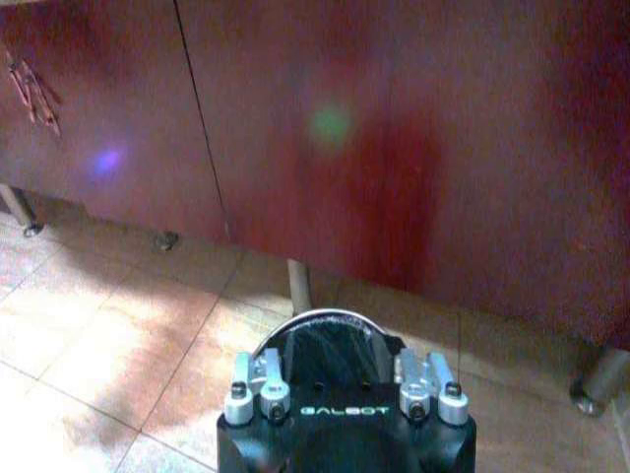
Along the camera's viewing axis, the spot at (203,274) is 0.936 m out.
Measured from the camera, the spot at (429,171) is 0.450 m away.
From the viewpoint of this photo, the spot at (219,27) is 0.455 m away.
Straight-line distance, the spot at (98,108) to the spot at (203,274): 0.423 m.
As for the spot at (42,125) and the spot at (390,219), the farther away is the spot at (42,125).
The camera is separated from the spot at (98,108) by 0.617 m.
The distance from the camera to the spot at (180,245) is 1.018 m.
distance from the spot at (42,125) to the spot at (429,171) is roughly 0.800 m
